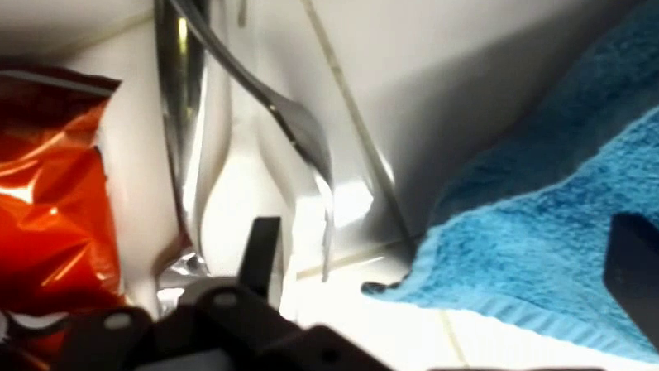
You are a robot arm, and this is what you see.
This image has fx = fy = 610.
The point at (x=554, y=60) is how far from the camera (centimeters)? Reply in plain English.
The depth of the point at (x=554, y=60) is 18.7 centimeters.

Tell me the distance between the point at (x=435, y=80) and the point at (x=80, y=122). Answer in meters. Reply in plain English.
In the real scene, the point at (x=435, y=80) and the point at (x=80, y=122) are separated by 0.108 meters, point to point.

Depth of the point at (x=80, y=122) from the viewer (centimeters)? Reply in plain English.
The camera sees the point at (x=80, y=122) at a depth of 17.5 centimeters.

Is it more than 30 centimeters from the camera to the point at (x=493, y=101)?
no

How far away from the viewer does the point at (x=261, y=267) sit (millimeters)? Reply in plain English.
The camera sees the point at (x=261, y=267) at a depth of 130 millimeters.

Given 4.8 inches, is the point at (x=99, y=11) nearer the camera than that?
no

